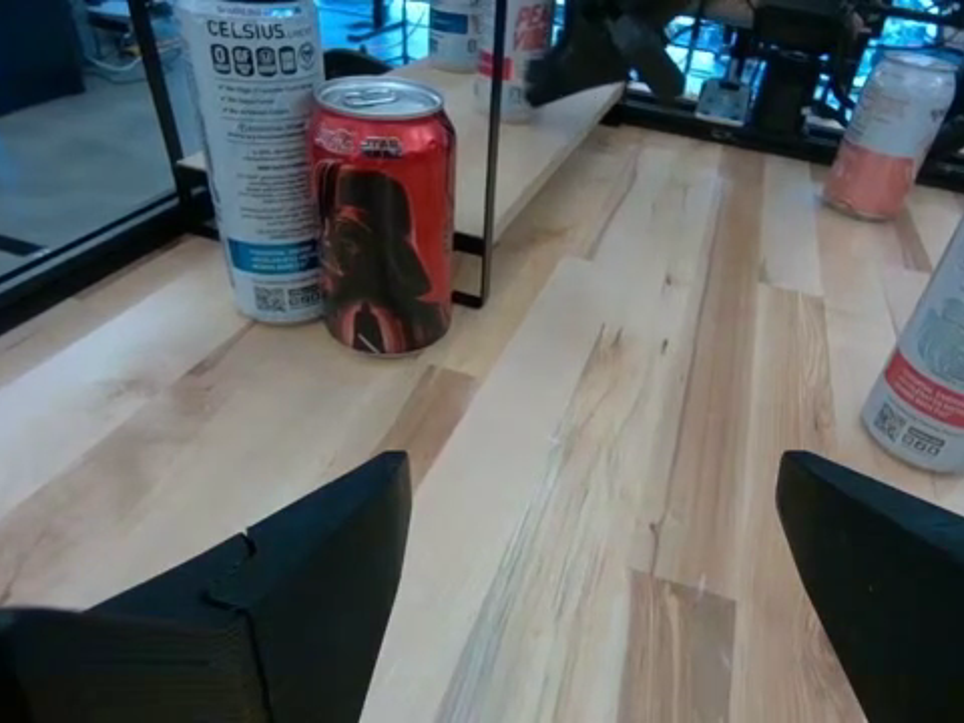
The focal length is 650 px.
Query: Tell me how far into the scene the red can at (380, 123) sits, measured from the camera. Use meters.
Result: around 0.264 m
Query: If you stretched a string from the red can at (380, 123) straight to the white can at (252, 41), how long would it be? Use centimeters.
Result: around 5.7 cm
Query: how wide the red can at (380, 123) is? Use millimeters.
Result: around 60 mm
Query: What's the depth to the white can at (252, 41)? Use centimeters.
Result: around 25.4 cm
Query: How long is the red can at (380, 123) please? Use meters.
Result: around 0.131 m
